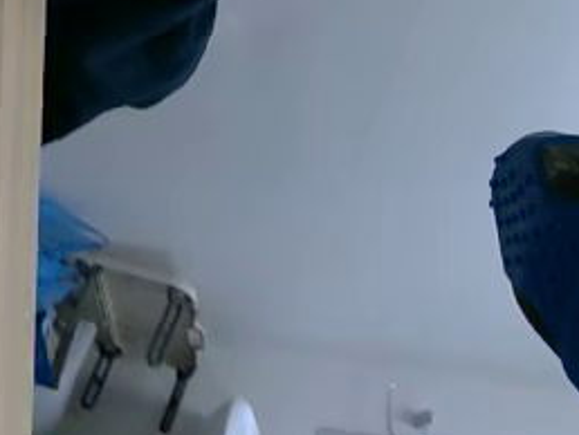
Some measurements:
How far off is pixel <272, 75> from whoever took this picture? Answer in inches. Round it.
It's 61 inches away.
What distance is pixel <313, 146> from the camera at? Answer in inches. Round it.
Estimated at 68 inches.
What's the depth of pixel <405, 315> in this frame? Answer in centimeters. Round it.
227 centimeters or so.
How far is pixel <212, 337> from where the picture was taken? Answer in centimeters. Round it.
Looks like 258 centimeters.
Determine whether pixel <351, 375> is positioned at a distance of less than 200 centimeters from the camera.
no
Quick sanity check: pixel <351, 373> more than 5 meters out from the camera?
no
